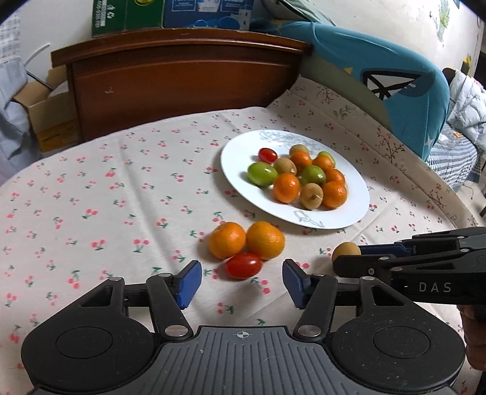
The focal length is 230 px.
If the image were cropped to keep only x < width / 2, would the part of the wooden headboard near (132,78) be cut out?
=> no
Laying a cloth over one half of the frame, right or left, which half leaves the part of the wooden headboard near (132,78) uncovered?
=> right
